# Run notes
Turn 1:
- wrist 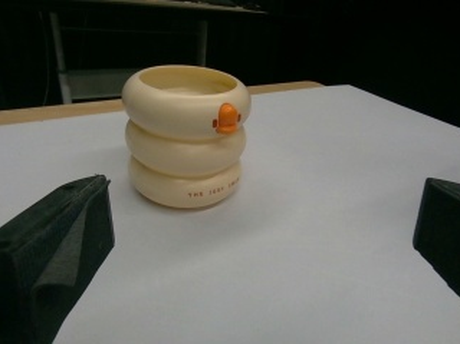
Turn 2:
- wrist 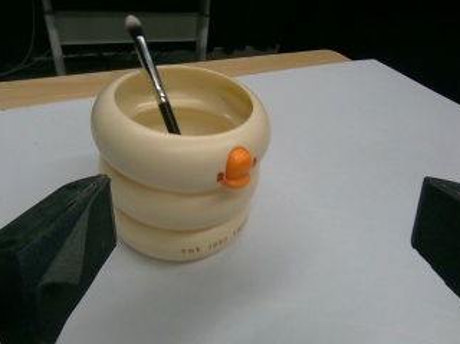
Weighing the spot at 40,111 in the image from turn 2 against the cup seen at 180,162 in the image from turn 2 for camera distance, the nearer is the cup seen at 180,162 in the image from turn 2.
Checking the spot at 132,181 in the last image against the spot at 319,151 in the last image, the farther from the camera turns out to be the spot at 319,151 in the last image.
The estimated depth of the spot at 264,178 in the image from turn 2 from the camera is 28cm.
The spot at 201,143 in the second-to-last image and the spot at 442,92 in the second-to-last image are 114cm apart.
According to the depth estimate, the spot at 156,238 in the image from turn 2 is 19cm from the camera.
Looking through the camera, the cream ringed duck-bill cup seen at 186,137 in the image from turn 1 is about 22cm away.
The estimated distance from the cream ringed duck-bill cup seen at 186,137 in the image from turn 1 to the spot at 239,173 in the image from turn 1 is 7cm.
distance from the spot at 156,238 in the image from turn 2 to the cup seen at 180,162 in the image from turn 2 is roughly 6cm
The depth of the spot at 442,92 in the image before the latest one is 105cm.
